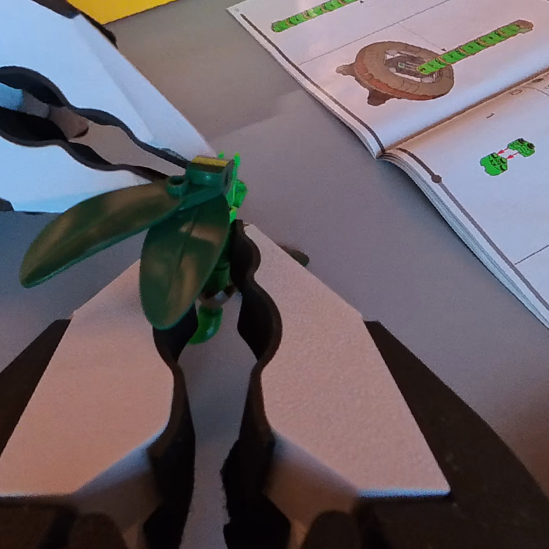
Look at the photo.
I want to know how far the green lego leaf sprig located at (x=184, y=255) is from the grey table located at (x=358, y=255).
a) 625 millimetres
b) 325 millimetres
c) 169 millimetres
c)
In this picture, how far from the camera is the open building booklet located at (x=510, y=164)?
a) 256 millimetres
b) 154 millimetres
a)
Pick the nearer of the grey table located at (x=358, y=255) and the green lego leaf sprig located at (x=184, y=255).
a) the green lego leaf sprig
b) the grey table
a)
